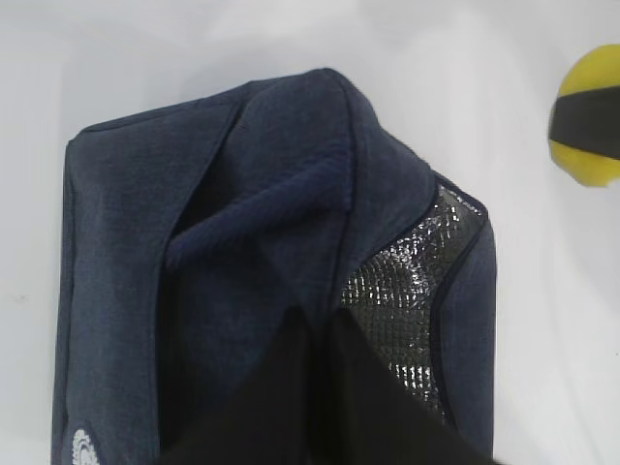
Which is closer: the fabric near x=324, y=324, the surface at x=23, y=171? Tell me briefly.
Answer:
Looks like the fabric near x=324, y=324.
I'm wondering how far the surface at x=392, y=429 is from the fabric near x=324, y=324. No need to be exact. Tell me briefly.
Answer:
Approximately 0.04 m.
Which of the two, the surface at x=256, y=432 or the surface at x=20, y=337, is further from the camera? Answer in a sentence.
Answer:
That would be the surface at x=20, y=337.
